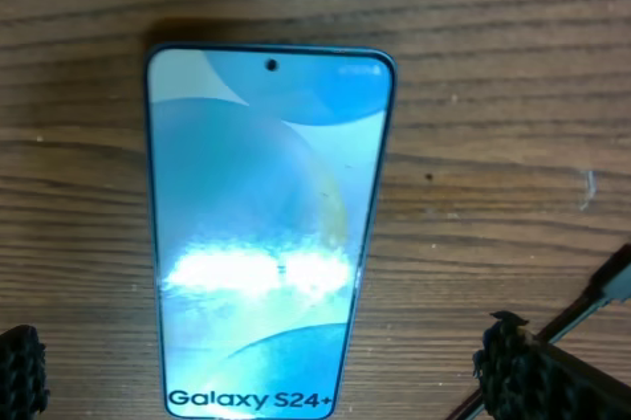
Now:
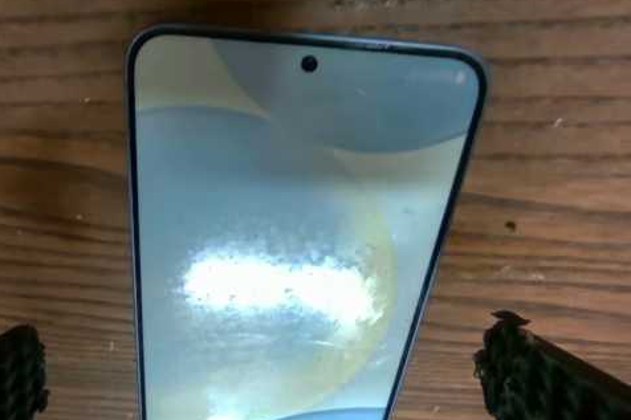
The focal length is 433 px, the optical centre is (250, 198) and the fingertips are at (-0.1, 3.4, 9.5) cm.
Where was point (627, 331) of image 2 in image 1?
[525, 255]
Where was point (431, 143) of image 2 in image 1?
[360, 117]
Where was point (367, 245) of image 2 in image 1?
[321, 195]
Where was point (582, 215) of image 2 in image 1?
[480, 167]
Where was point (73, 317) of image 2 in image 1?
[104, 265]
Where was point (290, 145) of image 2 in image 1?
[262, 123]
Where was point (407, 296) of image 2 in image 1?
[354, 233]
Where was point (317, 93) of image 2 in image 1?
[279, 86]
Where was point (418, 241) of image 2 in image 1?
[358, 190]
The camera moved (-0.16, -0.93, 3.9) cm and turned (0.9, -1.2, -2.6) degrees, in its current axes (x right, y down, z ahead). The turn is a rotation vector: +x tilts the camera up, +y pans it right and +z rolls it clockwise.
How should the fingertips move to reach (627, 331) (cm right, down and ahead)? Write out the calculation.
Match in image 1: (525, 255)
Lens distortion: small
Without the rotation = (525, 255) rotated by (-0.9, 1.2, 2.6) degrees = (536, 276)
Parallax in x = 536 - 627 = -91 px
Pixels from centre = 536 - 250 = 286 px
Depth = (focal length * move right - pixels from centre * move ahead) / parallax = (433 * (-0.16) - 286 * 3.9) / (-91) = (-69.28 - 1115.4) / (-91) = -1184.68 / (-91) = 13.0 cm
Right of the camera ~ 11.5 cm
Down from the camera ~ 4.1 cm
From the fingertips = (right, down, depth) - fingertips = (11.5, 4.1, 13.0) - (-0.1, 3.4, 9.5) = (11.6, 0.7, 3.5) cm
Would closing now pinch that exact spot? no
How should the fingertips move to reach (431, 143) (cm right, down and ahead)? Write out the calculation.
Match in image 1: (360, 117)
Lens distortion: small
Without the rotation = (360, 117) rotated by (-0.9, 1.2, 2.6) degrees = (373, 129)
Parallax in x = 373 - 431 = -58 px
Pixels from centre = 373 - 250 = 123 px
Depth = (focal length * move right - pixels from centre * move ahead) / parallax = (433 * (-0.16) - 123 * 3.9) / (-58) = (-69.28 - 479.7) / (-58) = -548.98 / (-58) = 9.5 cm
Right of the camera = (x - centre x) * depth / focal length = (431 - 250) * 9.5 / 433 = 4.0 cm
Down from the camera = (y - centre y) * depth / focal length = (143 - 198) * 9.5 / 433 = -1.2 cm
From the fingertips = (right, down, depth) - fingertips = (4.0, -1.2, 9.5) - (-0.1, 3.4, 9.5) = (4.1, -4.6, 0.0) cm
Would closing now pinch that exact spot? no
